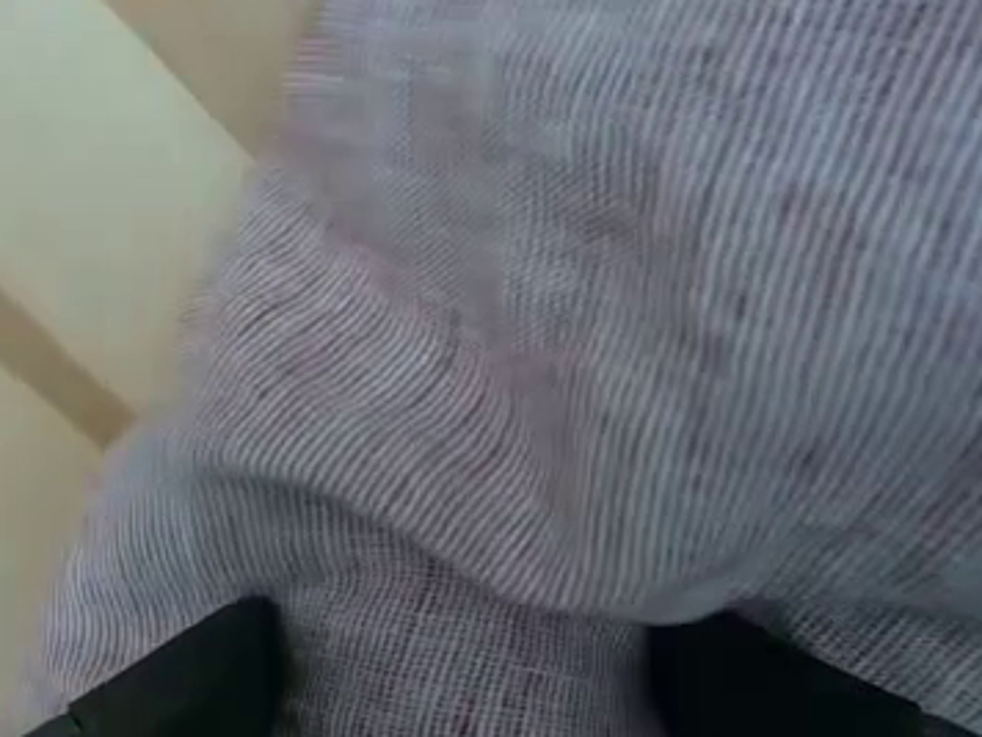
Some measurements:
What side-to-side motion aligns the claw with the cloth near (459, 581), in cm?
left 0.2 cm
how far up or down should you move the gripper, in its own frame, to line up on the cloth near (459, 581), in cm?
up 1.2 cm
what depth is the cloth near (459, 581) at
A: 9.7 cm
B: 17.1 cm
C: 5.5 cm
A
